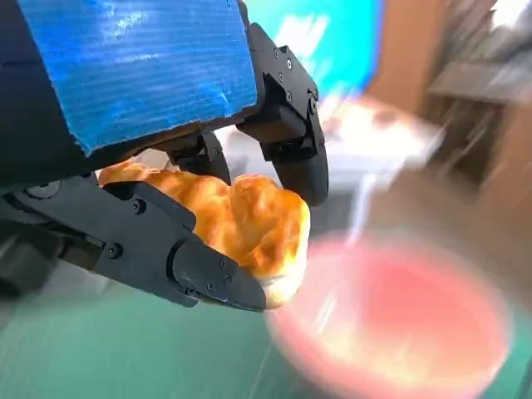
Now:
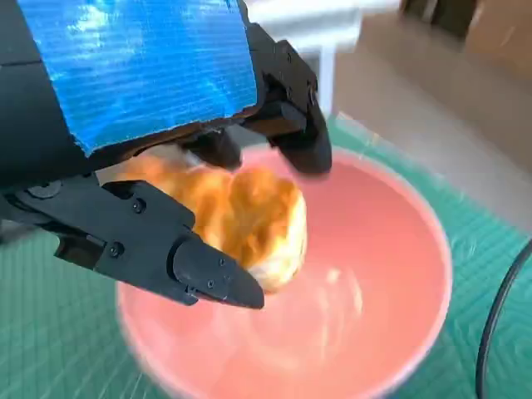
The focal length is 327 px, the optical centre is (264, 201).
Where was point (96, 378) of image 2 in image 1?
out of view
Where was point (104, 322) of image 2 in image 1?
[192, 384]
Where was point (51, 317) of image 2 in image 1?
[147, 374]
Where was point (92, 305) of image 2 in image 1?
[181, 369]
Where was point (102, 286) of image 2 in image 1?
[188, 355]
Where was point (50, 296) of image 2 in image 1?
[145, 357]
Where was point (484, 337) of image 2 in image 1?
out of view
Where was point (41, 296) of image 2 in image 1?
[138, 356]
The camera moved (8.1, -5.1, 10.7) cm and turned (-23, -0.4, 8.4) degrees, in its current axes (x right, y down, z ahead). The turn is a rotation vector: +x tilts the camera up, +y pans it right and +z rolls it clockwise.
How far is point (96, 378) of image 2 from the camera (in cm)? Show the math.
In image 1: out of view, so can't triangulate
Estimated depth ≈ 23.9 cm
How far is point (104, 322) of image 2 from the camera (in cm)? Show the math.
In image 1: (192, 384)
Lens distortion: small
Corrected for the turn = (192, 384) rotated by (23, 0.4, -8.4) degrees = (218, 244)
Parallax in x = 218 - 104 = 114 px
Pixels from centre = 218 - 264 = -46 px
Depth = (focal length · move right - pixels from centre · move ahead) / parallax = (327 · 8.1 - (-46) · 10.7) / 114 = (2648.7 - (-492.2)) / 114 = 3140.9 / 114 = 27.6 cm
